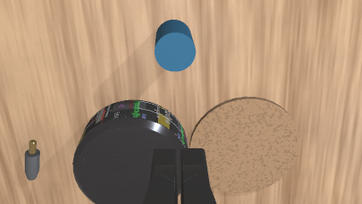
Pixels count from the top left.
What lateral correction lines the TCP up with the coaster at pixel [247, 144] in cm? Right 5.7 cm
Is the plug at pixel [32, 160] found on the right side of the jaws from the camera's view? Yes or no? No
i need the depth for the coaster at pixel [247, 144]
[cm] 26.3 cm
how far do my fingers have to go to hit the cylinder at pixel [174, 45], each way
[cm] Left 0.2 cm, then up 0.9 cm, then forward 10.4 cm
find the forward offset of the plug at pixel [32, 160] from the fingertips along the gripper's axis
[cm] 12.8 cm
